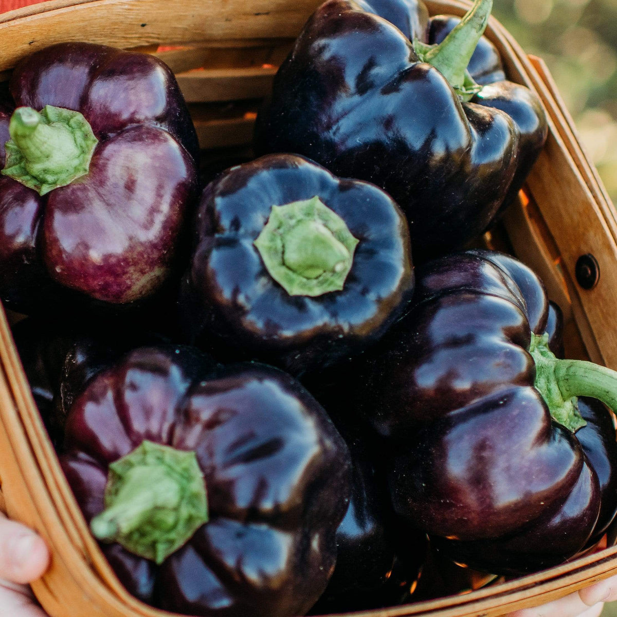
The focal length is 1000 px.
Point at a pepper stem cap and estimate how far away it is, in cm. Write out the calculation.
Position in the image: (153, 502)
Endpoints: (122, 545), (186, 452)
Apparent size = √((186 - 122)² + (545 - 452)²) = 113 px
Real size ≈ 3.4 cm
Distance from the camera = focal length × real size / apparent size = 1000 × 3.4 / 113 = 30.1 cm
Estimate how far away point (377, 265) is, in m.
0.340
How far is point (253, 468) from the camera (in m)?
0.300
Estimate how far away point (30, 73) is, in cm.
36.4
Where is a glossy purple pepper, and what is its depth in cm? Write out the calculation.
Position in the image: (295, 265)
Endpoints: (184, 280), (410, 249)
Apparent size = √((410 - 184)² + (280 - 249)²) = 228 px
Real size ≈ 7.6 cm
Distance from the camera = focal length × real size / apparent size = 1000 × 7.6 / 228 = 33.3 cm
